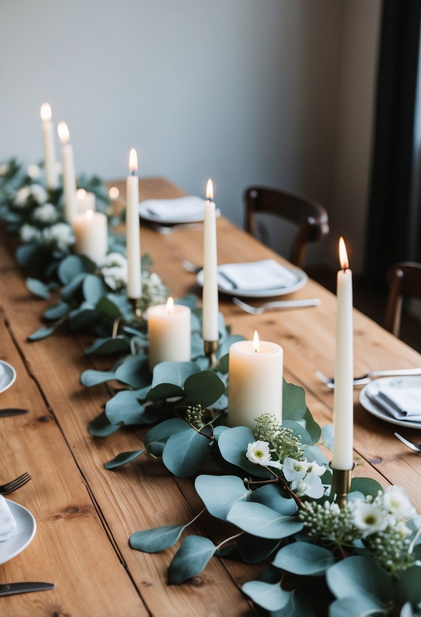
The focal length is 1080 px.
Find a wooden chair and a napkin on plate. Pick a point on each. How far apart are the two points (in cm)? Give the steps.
Wooden chair: at (290, 212), depth ~ 312.9 cm
Napkin on plate: at (255, 276), depth ~ 251.4 cm
Gap in the image plane ~ 24.0 cm
Depth gap = 312.9 - 251.4 = 61.5 cm
Straight-line distance = sqrt(gap in the image plane**2 + depth gap**2) = sqrt(24.0**2 + 61.5**2) = 66.0 cm
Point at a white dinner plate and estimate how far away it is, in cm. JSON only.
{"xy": [264, 292], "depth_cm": 242.6}
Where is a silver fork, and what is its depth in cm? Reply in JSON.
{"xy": [276, 305], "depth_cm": 241.2}
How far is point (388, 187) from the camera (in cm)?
413.3
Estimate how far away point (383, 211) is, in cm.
414.8
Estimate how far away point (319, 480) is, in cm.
163.5
